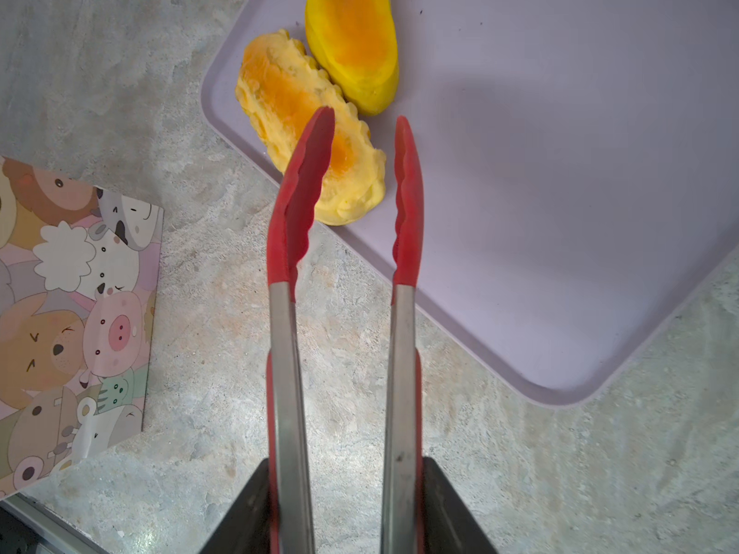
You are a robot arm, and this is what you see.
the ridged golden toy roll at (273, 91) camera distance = 22.4 cm
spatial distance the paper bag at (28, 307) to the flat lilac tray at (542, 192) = 34.7 cm
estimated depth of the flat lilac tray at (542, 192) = 22.6 cm
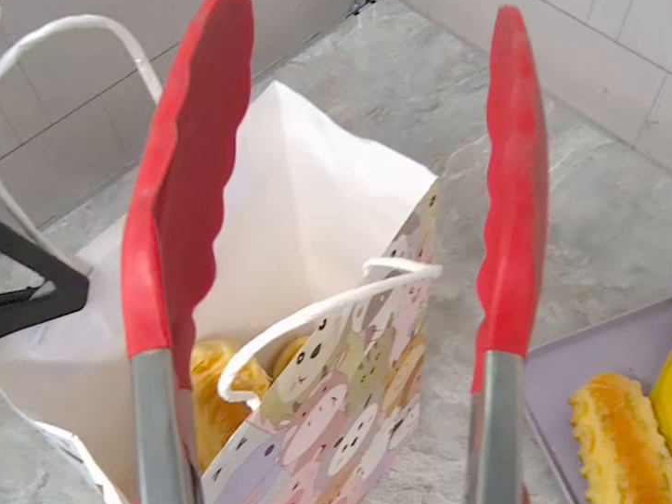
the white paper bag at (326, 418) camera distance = 31.2 cm
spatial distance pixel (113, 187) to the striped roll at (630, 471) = 57.9 cm
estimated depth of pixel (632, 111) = 70.0 cm
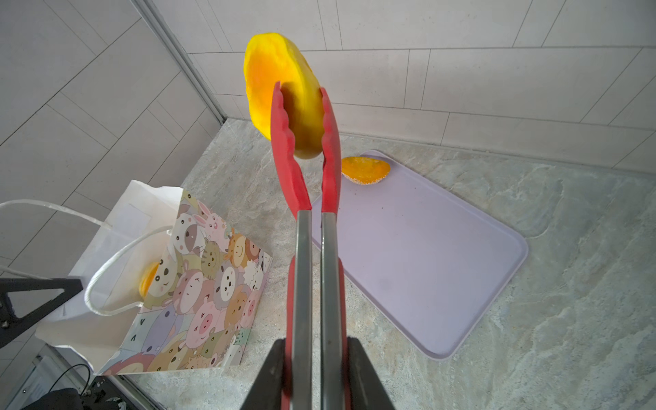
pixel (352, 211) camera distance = 52.6 cm
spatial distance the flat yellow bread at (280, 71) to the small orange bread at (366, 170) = 39.9 cm
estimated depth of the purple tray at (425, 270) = 43.5 cm
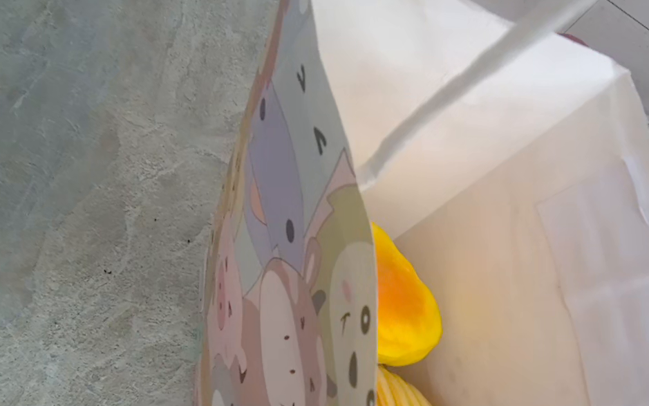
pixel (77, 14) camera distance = 38.9 cm
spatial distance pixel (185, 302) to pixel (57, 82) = 17.2 cm
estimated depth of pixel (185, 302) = 33.5 cm
